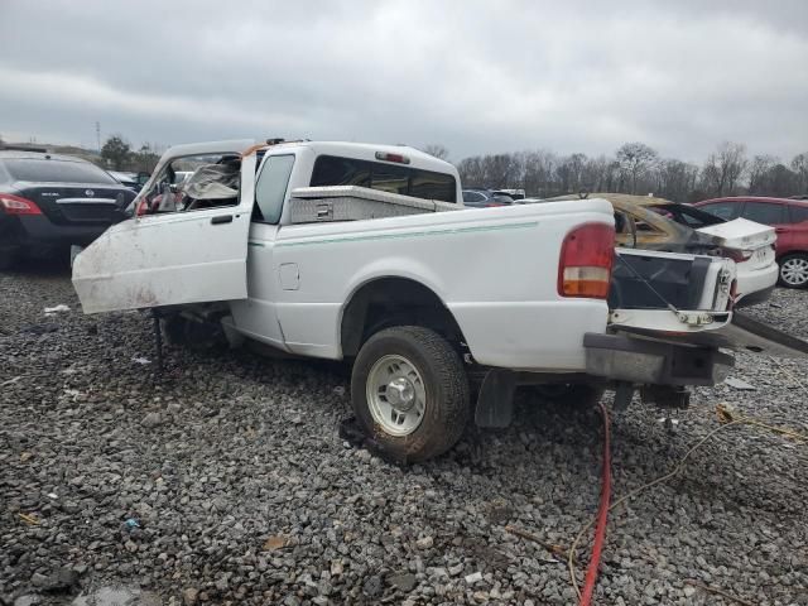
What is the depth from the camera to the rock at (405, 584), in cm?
268.2
